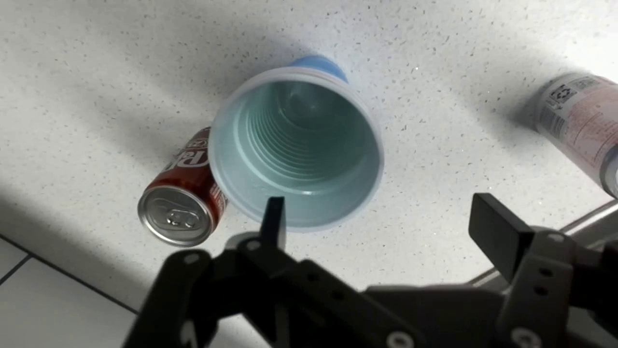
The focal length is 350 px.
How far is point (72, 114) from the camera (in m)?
0.345
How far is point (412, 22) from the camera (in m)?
0.273
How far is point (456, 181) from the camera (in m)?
0.333
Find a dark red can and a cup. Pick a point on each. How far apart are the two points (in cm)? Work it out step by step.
Dark red can: at (183, 202), depth ≈ 24.8 cm
Cup: at (295, 149), depth ≈ 26.3 cm
Difference across the image ≈ 8.6 cm
Depth difference = 26.3 - 24.8 = 1.5 cm
Distance = √(difference across the image² + depth difference²) = √(8.6² + 1.5²) = 8.7 cm
